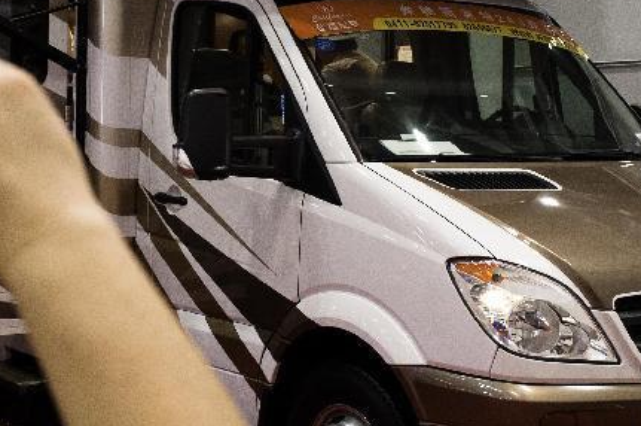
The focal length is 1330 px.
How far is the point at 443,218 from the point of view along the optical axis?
4513mm

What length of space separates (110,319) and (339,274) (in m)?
4.03

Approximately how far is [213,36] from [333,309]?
1368 mm

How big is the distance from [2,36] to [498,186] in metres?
2.73

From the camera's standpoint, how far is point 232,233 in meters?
5.24

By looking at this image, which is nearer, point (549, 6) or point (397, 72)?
point (397, 72)

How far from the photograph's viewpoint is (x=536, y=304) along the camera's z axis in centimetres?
440

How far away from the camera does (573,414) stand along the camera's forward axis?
437 cm

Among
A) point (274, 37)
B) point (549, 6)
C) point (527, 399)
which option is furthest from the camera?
point (549, 6)

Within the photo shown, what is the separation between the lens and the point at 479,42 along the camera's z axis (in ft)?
18.1

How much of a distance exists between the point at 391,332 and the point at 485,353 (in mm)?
372

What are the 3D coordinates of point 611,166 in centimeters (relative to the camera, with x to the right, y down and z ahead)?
(117, -19, 543)

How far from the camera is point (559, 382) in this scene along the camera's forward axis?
14.4 ft

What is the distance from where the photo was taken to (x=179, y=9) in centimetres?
561

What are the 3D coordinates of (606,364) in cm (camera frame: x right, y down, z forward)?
(94, 50, 443)

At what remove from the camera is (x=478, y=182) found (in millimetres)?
4843

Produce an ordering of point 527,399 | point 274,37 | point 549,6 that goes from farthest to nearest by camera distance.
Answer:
point 549,6 > point 274,37 > point 527,399

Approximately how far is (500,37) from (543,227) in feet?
4.21

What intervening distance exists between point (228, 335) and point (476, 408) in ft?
4.22

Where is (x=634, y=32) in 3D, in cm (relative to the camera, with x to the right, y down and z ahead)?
(192, -111, 822)

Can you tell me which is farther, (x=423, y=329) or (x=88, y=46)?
(x=88, y=46)

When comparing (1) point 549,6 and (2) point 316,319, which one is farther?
(1) point 549,6

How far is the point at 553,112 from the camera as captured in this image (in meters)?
5.70
